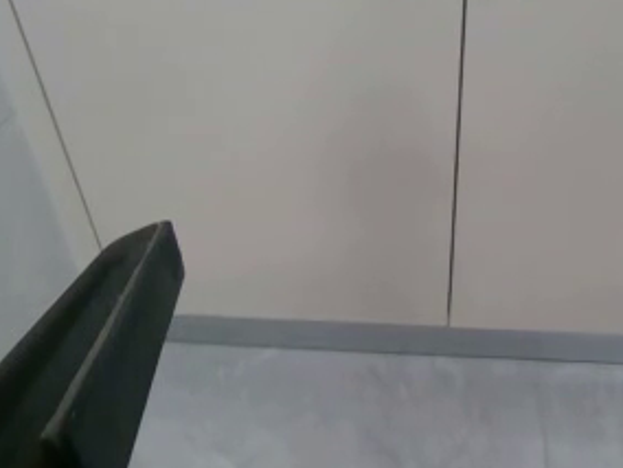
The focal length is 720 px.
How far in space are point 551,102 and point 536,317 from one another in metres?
0.293

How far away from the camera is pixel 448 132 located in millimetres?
679

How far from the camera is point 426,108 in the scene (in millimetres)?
668

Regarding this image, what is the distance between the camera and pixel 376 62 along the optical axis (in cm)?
64.5

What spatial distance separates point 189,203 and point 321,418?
33.3cm

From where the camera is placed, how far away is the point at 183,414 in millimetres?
940

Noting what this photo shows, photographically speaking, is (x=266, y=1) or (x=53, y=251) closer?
(x=266, y=1)

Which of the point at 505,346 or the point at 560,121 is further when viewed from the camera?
the point at 505,346

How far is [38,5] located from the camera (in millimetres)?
666

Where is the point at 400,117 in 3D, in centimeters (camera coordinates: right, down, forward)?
(8.6, -11.0, 67.8)

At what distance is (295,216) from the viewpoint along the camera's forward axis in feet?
2.556

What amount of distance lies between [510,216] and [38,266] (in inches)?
19.83

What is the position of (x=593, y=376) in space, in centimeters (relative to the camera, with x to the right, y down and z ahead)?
(38.1, 19.3, 91.4)

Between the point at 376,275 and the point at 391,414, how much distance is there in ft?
0.689

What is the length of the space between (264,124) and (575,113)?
29.7cm

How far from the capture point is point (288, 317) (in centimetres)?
88.3

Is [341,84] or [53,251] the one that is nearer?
[341,84]

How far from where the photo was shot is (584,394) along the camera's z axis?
0.893m

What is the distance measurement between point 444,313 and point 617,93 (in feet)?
1.100

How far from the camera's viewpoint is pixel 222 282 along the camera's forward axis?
86.2 centimetres

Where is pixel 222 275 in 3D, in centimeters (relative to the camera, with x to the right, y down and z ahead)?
(-10.3, 5.0, 85.3)
